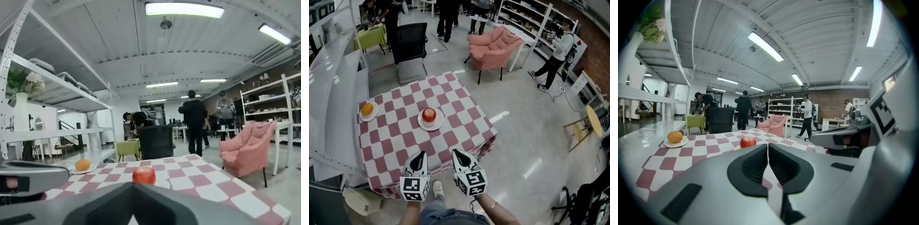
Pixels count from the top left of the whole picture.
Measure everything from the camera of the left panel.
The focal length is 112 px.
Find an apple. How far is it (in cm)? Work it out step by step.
Pixel: (144, 175)
Edge pixels: (132, 175), (155, 175)
Apparent size = 155 - 132 = 23 px
Actual size ≈ 7.4 cm
Distance = focal length * actual size / apparent size = 112 * 7.4 / 23 = 36.0 cm
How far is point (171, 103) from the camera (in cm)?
526.5
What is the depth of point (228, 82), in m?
4.311
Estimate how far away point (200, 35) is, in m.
1.935
